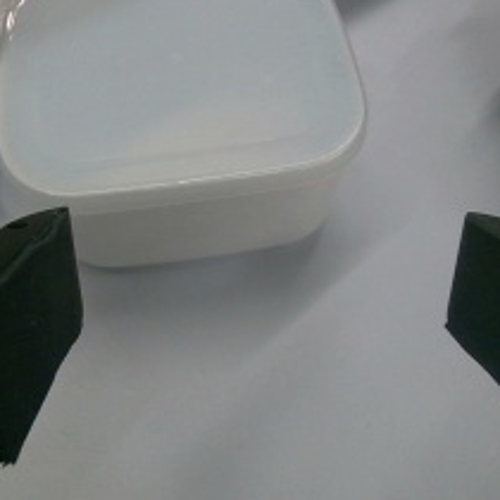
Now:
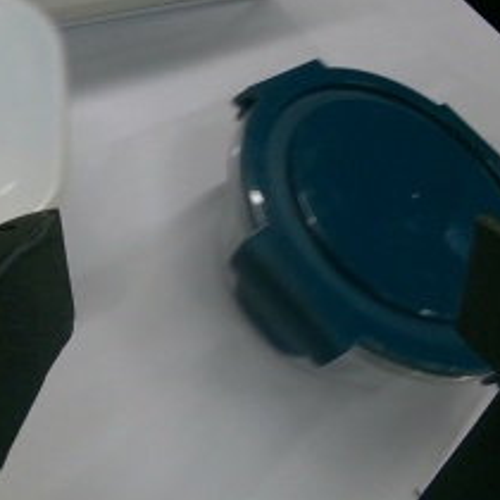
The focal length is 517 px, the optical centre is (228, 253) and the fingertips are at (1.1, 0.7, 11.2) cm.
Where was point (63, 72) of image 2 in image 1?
[335, 8]
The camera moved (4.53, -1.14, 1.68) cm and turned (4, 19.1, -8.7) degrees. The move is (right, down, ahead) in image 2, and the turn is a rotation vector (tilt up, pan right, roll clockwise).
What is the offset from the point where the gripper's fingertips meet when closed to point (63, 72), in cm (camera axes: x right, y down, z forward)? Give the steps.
In image 1: (335, 8)
Lens distortion: small
With the camera's turn undone = (335, 8) rotated by (-4, -19.1, 8.7) degrees = (192, 61)
Disparity in x = 192 - 63 = 129 px
Pixels from centre = 192 - 228 = -36 px
Depth = (focal length · move right - pixels from centre · move ahead) / disparity = (517 · 4.53 - (-36) · 1.68) / 129 = (2342.01 - (-60.48)) / 129 = 2402.49 / 129 = 18.6 cm
Right of the camera = (x - centre x) · depth / focal length = (63 - 228) · 18.6 / 517 = -5.9 cm
Down from the camera = (y - centre y) · depth / focal length = (72 - 253) · 18.6 / 517 = -6.5 cm
From the fingertips = (right, down, depth) - fingertips = (-5.9, -6.5, 18.6) - (1.1, 0.7, 11.2) = (-7.0, -7.2, 7.4) cm
Between the fingers? no
